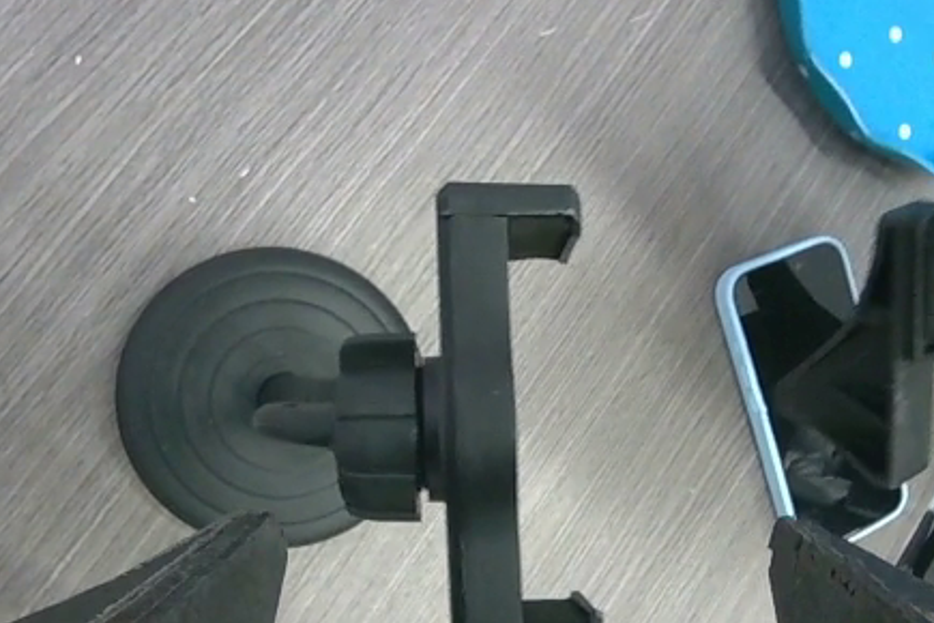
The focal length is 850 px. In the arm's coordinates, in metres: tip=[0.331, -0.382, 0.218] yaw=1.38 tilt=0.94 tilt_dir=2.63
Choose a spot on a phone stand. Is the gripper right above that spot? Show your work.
Phone stand: pixel (280, 379)
Where the gripper would land: (336, 467)
Gap right in the picture ≈ -0.022 m
Gap up in the picture ≈ 0.033 m
Picture right, in the arm's axes = (cos(yaw), sin(yaw)) = (cos(1.38), sin(1.38)) = (0.190, 0.982)
Picture up, in the arm's axes = (-sin(yaw), cos(yaw)) = (-0.982, 0.190)
Move = gap right × picture right + gap up × picture up = -0.022 × (0.190, 0.982) + 0.033 × (-0.982, 0.190) = (-0.037, -0.015) m
Target = tip + move = (0.331, -0.382) + (-0.037, -0.015) = (0.294, -0.397) m
Distance to move = √((-0.037)² + (-0.015)²) = 0.040 m
Lined up (within 0.02 m)? 0.040 ≥ 0.02, so no
